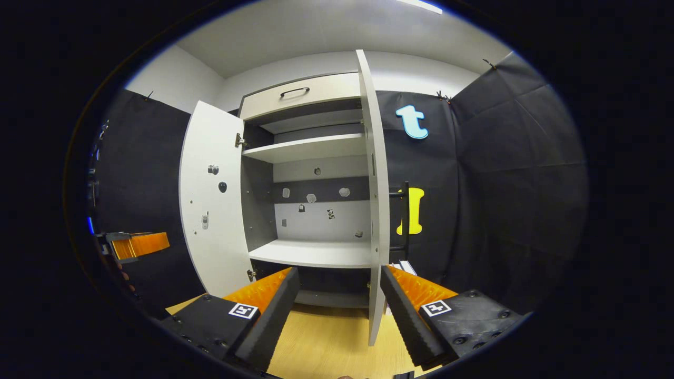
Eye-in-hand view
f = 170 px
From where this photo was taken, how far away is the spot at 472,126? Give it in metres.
~0.613 m
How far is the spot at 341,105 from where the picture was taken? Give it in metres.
~0.541 m
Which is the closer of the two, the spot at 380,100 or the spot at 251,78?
the spot at 380,100
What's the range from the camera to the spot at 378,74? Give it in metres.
~0.843 m
